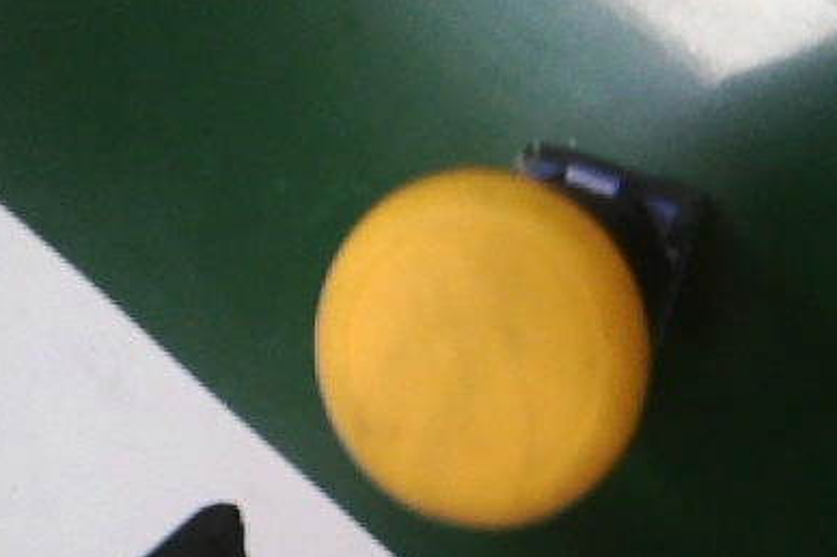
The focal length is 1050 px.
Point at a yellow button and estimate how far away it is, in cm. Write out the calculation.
Position in the image: (484, 340)
Edges: (482, 169), (482, 525)
Apparent size = 525 − 169 = 356 px
Real size ≈ 3.7 cm
Depth = focal length × real size / apparent size = 1050 × 3.7 / 356 = 10.9 cm
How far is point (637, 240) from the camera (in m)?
0.156
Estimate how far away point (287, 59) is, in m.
0.174
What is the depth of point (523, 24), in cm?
16.7
